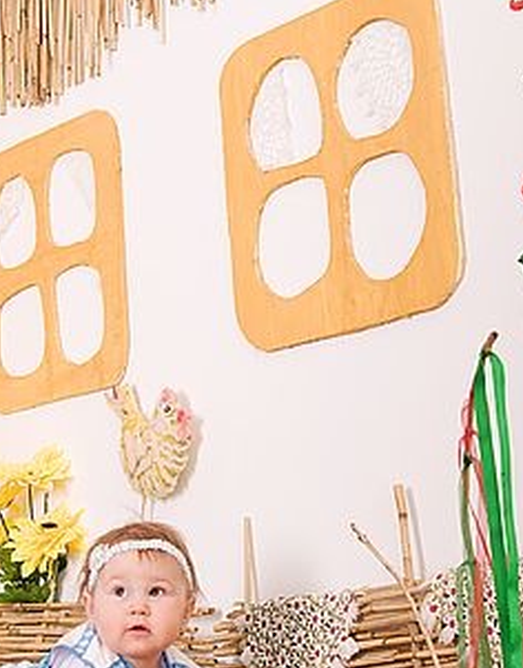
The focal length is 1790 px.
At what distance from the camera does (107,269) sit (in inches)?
98.1

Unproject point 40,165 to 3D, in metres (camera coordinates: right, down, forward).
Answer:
(-0.33, -0.25, 2.65)

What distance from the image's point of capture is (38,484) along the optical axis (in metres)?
2.55

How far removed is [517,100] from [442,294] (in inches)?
8.9

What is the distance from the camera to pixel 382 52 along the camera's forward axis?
2060mm

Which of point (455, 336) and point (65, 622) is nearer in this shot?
point (455, 336)

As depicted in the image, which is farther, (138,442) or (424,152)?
(138,442)

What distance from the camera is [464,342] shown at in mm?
1942

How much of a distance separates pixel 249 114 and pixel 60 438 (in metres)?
0.60

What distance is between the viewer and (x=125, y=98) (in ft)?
8.21

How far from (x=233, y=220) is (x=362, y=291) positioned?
0.27 meters

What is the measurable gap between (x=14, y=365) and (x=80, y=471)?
0.80 ft

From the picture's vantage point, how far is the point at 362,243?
207 centimetres

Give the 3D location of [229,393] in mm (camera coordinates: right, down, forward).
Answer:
(-41, 76, 2273)

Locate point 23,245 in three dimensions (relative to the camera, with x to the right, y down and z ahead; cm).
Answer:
(-36, -13, 268)

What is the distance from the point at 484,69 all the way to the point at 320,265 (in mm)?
335

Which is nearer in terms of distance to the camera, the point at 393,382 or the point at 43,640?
the point at 393,382

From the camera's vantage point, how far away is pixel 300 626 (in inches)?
81.2

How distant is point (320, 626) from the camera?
203 centimetres

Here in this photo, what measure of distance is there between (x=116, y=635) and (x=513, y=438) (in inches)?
19.0

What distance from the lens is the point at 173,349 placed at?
7.77 ft
